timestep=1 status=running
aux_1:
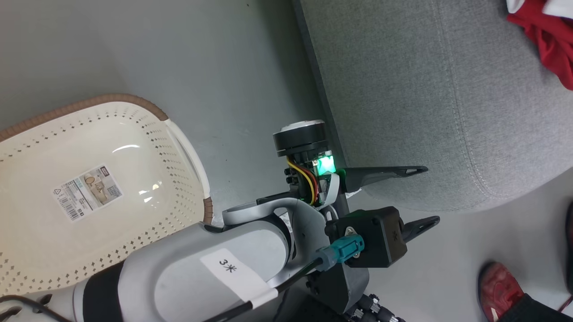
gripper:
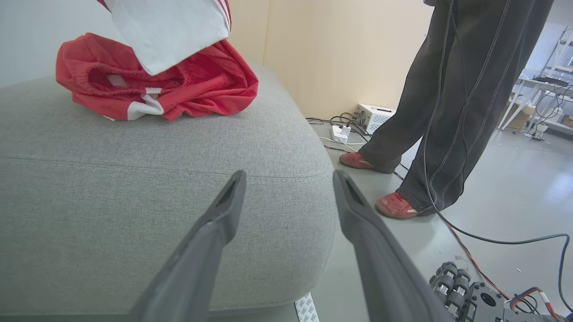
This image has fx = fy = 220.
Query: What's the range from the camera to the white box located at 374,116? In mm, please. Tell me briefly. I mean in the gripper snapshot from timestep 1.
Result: Approximately 1420 mm.
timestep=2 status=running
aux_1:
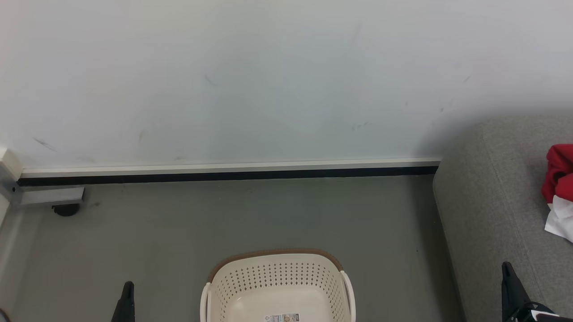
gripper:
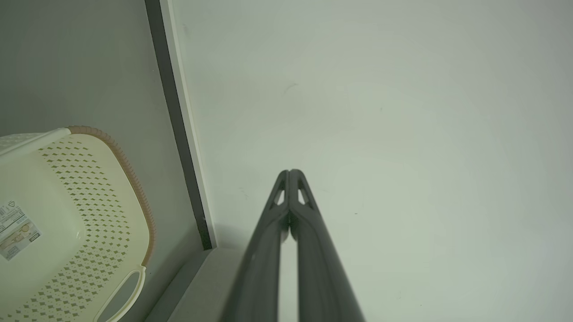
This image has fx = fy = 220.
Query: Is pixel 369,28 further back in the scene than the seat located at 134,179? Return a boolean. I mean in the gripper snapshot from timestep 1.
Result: True
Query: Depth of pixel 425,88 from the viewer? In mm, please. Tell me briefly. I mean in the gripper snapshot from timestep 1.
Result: It's 709 mm away.
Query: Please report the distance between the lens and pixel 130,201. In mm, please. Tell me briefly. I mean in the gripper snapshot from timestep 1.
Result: Close to 220 mm.
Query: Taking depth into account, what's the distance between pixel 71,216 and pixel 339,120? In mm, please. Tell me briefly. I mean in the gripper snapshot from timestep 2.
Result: Roughly 588 mm in a straight line.
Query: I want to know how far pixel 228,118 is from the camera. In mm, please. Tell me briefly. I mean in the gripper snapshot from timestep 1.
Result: Roughly 309 mm from the viewpoint.
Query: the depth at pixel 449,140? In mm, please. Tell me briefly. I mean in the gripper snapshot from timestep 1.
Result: Around 637 mm.
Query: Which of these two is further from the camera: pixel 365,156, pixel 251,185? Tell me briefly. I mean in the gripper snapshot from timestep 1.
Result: Looks like pixel 365,156.
